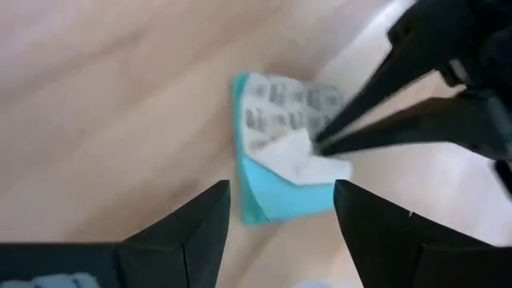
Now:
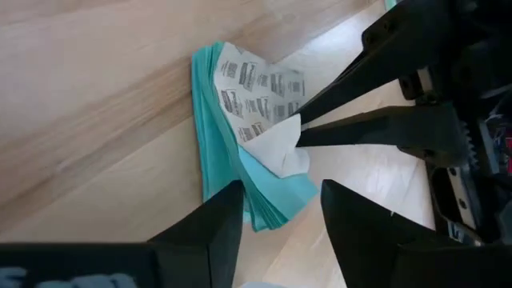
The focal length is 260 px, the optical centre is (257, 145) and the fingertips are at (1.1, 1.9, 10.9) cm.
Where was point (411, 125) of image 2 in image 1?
[445, 119]
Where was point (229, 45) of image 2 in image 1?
[255, 74]
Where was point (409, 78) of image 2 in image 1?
[445, 67]
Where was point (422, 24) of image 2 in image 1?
[437, 23]
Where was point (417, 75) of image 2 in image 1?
[450, 66]
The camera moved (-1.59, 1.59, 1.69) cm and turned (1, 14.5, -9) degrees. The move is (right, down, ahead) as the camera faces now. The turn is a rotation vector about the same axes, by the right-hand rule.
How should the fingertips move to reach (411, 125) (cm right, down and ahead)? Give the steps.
Match in image 1: (445, 119)
Lens distortion: small
With the camera's turn undone = (445, 119) rotated by (-1, -14.5, 9) degrees = (360, 148)
Disparity in x = 360 - 411 = -51 px
Pixels from centre = 360 - 257 = 103 px
Depth = (focal length * move right - pixels from centre * move ahead) / disparity = (260 * (-1.59) - 103 * 1.69) / (-51) = (-413.4 - 174.07) / (-51) = -587.47 / (-51) = 11.5 cm
Right of the camera = (x - centre x) * depth / focal length = (411 - 257) * 11.5 / 260 = 6.8 cm
Down from the camera = (y - centre y) * depth / focal length = (125 - 145) * 11.5 / 260 = -0.9 cm
From the fingertips = (right, down, depth) - fingertips = (6.8, -0.9, 11.5) - (1.1, 1.9, 10.9) = (5.7, -2.8, 0.6) cm
Between the fingers? no
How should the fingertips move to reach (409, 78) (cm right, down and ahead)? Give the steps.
Match in image 1: (445, 67)
Lens distortion: small
With the camera's turn undone = (445, 67) rotated by (-1, -14.5, 9) degrees = (366, 103)
Disparity in x = 366 - 409 = -43 px
Pixels from centre = 366 - 257 = 109 px
Depth = (focal length * move right - pixels from centre * move ahead) / disparity = (260 * (-1.59) - 109 * 1.69) / (-43) = (-413.4 - 184.21) / (-43) = -597.61 / (-43) = 13.9 cm
Right of the camera = (x - centre x) * depth / focal length = (409 - 257) * 13.9 / 260 = 8.1 cm
Down from the camera = (y - centre y) * depth / focal length = (78 - 145) * 13.9 / 260 = -3.6 cm
From the fingertips = (right, down, depth) - fingertips = (8.1, -3.6, 13.9) - (1.1, 1.9, 10.9) = (7.0, -5.5, 3.0) cm
Between the fingers? no
